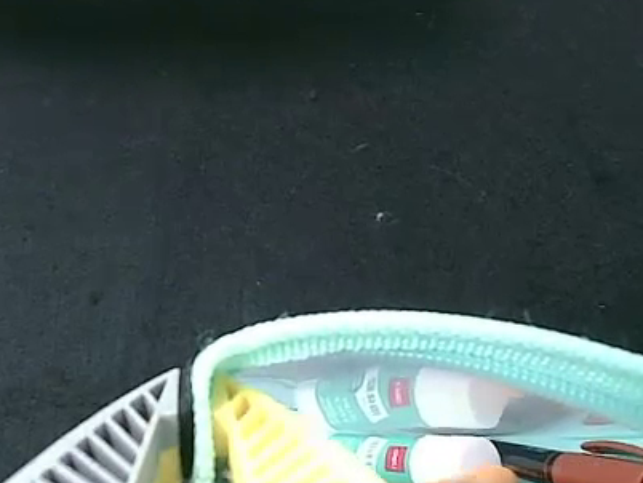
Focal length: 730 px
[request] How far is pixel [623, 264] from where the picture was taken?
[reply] ~12.2 inches
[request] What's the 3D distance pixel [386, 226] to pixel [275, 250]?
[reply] ~1.9 inches
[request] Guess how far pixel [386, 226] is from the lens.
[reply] ~12.3 inches
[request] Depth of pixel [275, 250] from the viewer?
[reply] ~12.1 inches
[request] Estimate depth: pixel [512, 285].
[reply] ~12.0 inches
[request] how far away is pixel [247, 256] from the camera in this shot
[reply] ~12.0 inches
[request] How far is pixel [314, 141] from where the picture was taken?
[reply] ~12.9 inches
